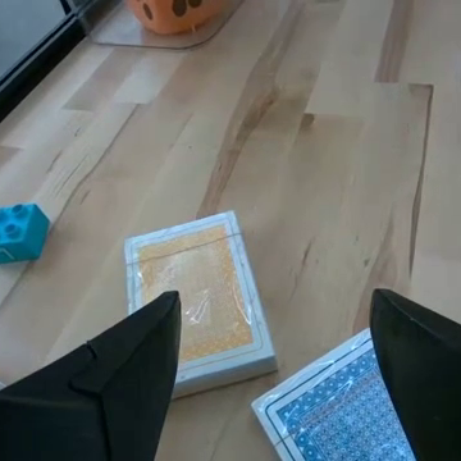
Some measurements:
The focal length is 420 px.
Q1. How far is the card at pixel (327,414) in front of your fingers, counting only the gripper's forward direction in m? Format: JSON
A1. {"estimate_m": 0.034}

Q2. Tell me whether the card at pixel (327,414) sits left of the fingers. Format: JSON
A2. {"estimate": false}

